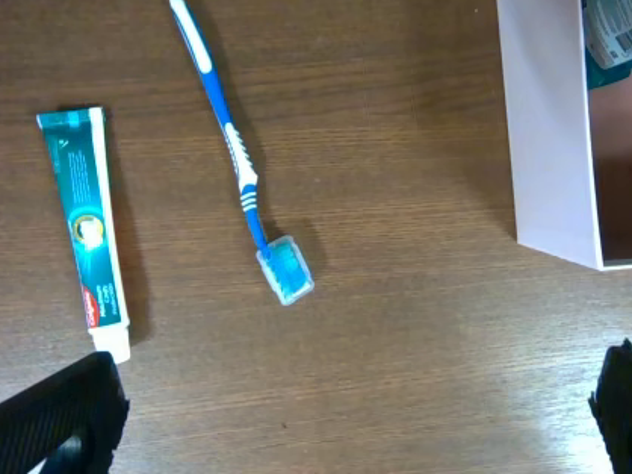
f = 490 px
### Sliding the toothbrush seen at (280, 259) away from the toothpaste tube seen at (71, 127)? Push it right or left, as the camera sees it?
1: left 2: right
2

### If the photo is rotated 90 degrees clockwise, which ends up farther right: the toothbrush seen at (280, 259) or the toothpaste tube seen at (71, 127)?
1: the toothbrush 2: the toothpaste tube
2

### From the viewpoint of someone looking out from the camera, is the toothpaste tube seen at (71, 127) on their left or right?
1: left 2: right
1

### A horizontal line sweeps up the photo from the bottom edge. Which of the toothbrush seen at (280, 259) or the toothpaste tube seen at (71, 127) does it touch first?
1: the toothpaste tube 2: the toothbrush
2

